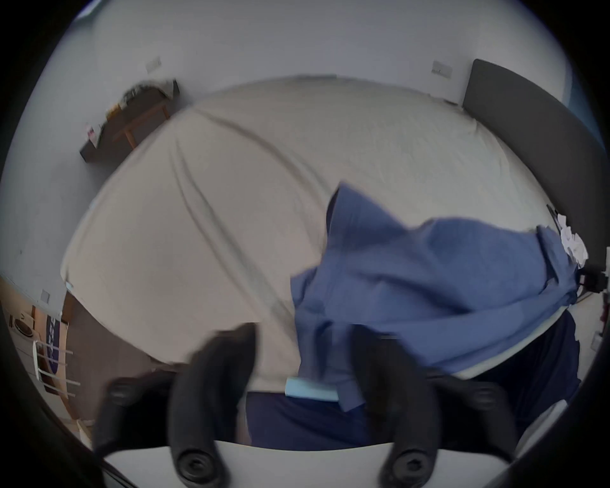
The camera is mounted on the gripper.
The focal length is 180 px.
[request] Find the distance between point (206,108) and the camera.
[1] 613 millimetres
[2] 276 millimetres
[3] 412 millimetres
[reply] [1]
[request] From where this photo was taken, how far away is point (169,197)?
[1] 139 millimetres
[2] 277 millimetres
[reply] [2]
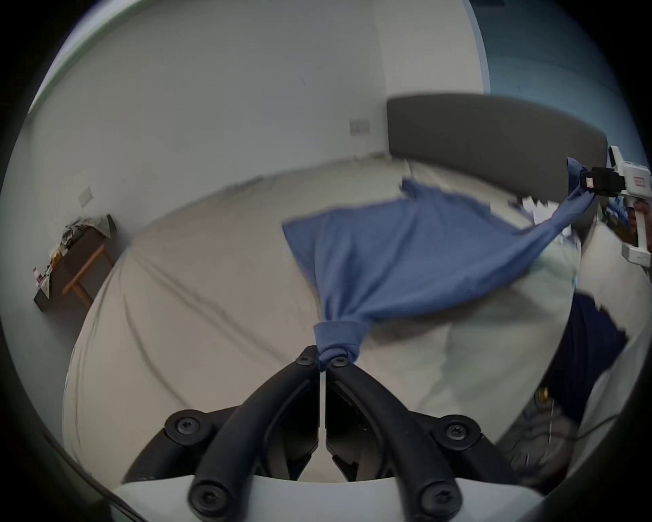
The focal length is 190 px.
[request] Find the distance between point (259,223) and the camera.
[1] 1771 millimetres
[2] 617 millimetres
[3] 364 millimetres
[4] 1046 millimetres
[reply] [2]
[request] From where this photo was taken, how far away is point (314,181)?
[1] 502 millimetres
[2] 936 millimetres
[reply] [2]
